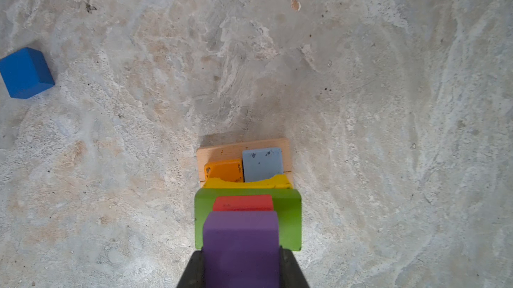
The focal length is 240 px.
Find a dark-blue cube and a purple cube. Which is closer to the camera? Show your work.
Dark-blue cube: pixel (23, 67), depth: about 19.5 cm
Purple cube: pixel (240, 249), depth: about 8.8 cm
Compare the depths: 8.8 < 19.5
Closer: purple cube
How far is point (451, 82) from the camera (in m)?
0.198
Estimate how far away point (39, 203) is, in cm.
21.4
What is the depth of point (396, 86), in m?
0.200
